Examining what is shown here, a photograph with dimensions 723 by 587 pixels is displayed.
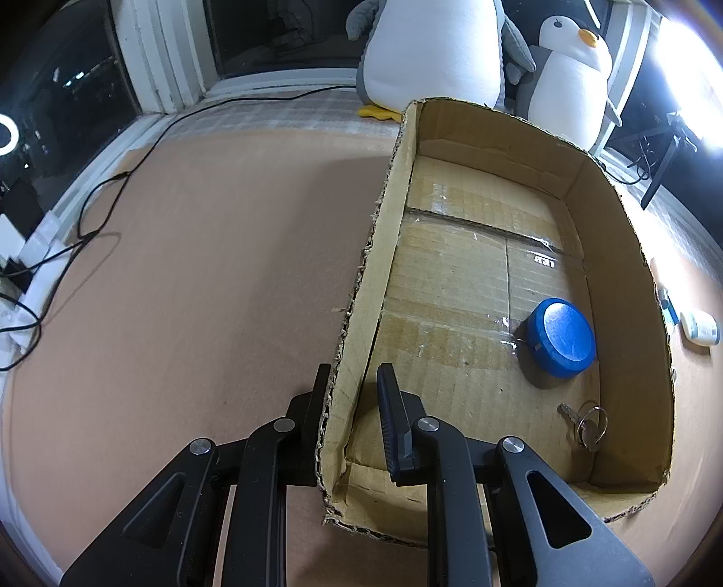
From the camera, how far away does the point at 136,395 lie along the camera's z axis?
0.125m

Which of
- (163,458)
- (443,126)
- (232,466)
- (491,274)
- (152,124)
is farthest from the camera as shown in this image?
(152,124)

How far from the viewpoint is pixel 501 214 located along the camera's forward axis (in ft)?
0.609

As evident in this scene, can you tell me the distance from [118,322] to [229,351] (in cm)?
10.4

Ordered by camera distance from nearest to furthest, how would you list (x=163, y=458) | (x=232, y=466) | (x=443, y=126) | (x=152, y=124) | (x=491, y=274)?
(x=232, y=466)
(x=163, y=458)
(x=491, y=274)
(x=443, y=126)
(x=152, y=124)

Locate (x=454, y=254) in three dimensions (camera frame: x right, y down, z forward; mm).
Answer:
(62, -29, 169)

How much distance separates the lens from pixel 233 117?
0.291 meters

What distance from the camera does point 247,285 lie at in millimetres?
162

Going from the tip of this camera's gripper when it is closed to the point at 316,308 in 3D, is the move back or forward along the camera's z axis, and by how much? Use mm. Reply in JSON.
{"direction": "forward", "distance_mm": 24}

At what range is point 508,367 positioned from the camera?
13.2 cm

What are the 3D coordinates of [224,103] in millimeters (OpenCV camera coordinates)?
(-212, -315, 324)

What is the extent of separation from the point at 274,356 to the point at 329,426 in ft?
0.240

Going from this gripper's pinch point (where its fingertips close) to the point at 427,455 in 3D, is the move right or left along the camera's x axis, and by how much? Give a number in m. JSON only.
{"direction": "right", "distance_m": 0.020}

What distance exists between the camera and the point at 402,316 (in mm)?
147

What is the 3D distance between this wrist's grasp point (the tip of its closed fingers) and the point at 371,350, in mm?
13

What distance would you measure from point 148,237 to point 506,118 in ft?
1.040

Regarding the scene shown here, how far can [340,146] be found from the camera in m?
0.236

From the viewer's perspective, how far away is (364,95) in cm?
26.7

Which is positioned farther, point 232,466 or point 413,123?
point 413,123

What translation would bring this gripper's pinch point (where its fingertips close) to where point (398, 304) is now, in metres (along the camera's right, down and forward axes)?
(0.023, -0.033, 0.020)

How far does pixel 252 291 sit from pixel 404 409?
0.115 meters

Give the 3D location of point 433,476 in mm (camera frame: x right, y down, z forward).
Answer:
(20, 46, 61)

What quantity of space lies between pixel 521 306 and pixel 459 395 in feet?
0.235

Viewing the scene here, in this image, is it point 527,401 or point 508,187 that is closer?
point 527,401

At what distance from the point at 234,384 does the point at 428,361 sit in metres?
0.102

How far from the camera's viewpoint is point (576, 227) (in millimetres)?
183

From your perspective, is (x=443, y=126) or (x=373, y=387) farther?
(x=443, y=126)
